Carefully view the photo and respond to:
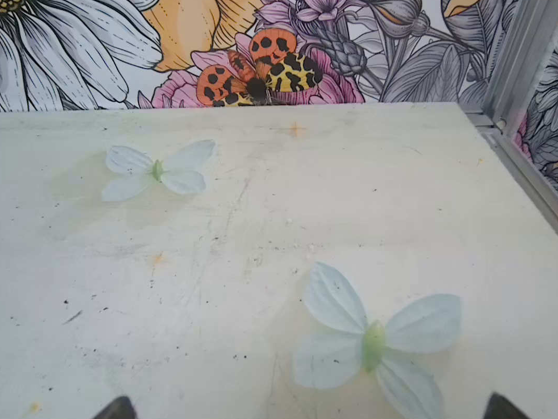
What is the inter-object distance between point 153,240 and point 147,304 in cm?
5.4

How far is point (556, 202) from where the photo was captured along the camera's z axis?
0.32 m

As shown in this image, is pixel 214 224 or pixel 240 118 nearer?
pixel 214 224

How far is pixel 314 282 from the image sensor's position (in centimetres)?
23.8

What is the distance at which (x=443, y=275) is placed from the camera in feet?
0.77

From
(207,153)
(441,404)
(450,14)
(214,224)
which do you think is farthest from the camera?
(450,14)

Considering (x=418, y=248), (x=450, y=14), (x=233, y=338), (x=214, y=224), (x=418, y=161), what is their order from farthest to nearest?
(x=450, y=14) > (x=418, y=161) > (x=214, y=224) > (x=418, y=248) > (x=233, y=338)

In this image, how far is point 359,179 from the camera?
0.31m

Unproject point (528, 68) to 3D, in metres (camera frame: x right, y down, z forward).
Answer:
(0.292, -0.154, 0.386)

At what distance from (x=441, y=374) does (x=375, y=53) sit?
0.34 m

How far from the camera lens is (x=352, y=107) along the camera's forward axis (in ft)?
1.34

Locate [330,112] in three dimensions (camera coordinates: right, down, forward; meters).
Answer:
(0.061, -0.103, 0.399)

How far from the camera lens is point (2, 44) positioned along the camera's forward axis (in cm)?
41.0

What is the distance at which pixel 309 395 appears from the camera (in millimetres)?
188

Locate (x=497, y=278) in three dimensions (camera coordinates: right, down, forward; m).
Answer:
(0.152, 0.045, 0.230)

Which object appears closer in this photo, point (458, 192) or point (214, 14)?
point (458, 192)

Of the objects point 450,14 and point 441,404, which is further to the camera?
point 450,14

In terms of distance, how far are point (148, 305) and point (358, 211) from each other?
167mm

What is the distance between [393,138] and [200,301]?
24.5 centimetres

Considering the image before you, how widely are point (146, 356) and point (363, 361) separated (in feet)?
0.41

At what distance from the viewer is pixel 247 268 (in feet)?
0.82

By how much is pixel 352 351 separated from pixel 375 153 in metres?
0.20

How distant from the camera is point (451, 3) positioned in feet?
1.23
